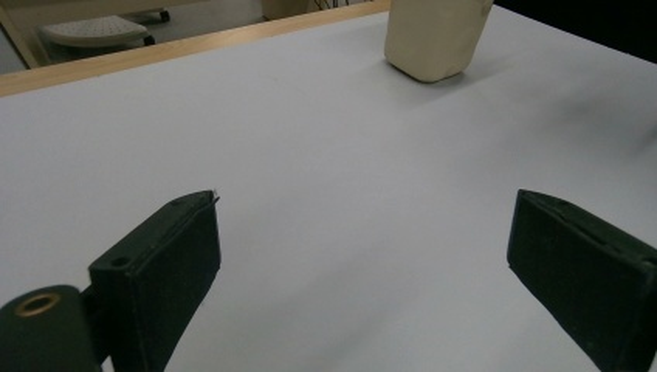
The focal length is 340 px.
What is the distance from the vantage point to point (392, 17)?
35.3 centimetres

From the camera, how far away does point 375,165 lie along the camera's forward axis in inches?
10.75

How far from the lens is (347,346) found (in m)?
0.175

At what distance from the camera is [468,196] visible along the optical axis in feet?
0.836

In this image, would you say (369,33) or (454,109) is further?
(369,33)

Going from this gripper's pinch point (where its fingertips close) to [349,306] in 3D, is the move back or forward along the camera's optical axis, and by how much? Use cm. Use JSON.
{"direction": "forward", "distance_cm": 7.7}

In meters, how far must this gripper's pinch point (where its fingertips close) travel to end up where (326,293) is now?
0.098

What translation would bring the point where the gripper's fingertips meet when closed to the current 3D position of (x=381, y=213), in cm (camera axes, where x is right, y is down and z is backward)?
(2.8, 1.2, -12.5)

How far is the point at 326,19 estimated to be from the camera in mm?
532

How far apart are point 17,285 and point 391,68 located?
1.218 feet

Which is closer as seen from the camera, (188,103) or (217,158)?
(217,158)

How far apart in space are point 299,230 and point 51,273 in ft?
0.480

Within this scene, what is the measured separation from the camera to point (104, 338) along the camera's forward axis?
6.2 cm

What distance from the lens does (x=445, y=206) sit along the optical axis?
246mm

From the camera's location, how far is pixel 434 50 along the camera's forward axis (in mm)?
335

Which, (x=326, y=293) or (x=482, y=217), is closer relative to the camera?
(x=326, y=293)

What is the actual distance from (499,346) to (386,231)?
0.297ft

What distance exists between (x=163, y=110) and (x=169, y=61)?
0.098 m

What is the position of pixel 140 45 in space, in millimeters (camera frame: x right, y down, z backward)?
(-946, -705, -1674)

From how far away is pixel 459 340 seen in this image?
7.08 inches

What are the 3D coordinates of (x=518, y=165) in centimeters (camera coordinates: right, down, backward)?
(16.0, -1.8, -28.4)

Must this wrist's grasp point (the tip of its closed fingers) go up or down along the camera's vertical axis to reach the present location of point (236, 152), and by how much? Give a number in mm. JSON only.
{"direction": "up", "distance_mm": 35}

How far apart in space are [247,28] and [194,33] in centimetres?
157.4

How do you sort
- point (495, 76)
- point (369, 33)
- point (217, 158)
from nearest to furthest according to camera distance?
point (217, 158) → point (495, 76) → point (369, 33)

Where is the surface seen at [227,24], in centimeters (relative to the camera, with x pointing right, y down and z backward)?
(-58.6, -93.2, -192.3)

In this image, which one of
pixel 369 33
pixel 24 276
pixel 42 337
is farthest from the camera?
pixel 369 33

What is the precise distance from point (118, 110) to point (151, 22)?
1963 millimetres
